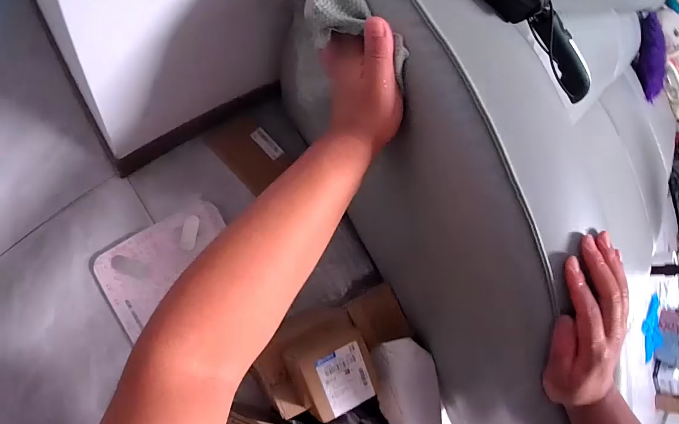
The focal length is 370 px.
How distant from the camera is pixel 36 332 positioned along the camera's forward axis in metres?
0.505

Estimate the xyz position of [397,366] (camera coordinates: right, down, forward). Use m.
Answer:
(0.104, 0.248, 0.564)

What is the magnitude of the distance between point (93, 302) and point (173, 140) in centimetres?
37.0

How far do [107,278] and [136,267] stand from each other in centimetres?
6.5

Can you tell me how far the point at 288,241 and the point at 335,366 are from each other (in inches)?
11.56

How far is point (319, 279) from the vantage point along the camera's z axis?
2.392 ft

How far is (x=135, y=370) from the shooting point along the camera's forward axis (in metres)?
0.226

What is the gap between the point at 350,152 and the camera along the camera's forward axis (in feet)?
1.056

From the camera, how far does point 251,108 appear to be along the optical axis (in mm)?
793

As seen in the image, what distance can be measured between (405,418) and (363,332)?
170 millimetres

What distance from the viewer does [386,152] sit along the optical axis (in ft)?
1.258

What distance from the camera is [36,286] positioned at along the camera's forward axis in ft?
1.706

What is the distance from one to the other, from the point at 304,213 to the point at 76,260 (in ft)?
1.819

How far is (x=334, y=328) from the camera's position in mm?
587

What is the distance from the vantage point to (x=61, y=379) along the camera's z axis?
0.523 metres

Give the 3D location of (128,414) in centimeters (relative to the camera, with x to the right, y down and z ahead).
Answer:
(-14.2, 13.7, 19.3)

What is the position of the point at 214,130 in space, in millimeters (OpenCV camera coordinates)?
(-266, -186, 762)

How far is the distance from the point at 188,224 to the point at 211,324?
18.30 inches
